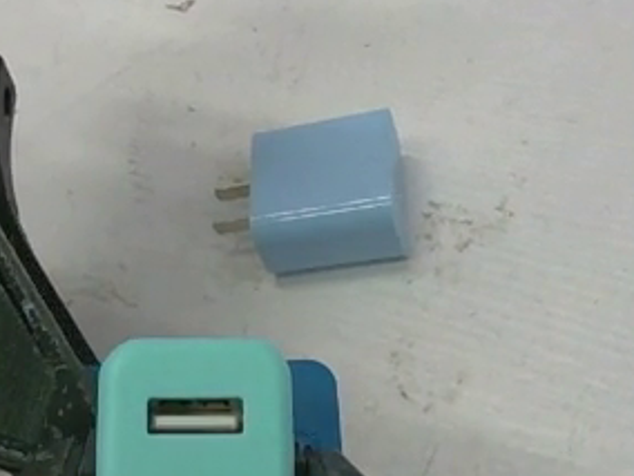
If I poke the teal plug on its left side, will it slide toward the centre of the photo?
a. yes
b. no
a. yes
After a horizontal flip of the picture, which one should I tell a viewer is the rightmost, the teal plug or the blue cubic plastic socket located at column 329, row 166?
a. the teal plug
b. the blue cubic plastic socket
a. the teal plug
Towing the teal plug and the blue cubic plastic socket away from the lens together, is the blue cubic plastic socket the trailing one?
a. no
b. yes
a. no
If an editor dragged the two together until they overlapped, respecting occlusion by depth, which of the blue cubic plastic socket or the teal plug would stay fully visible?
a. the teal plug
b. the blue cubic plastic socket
a. the teal plug
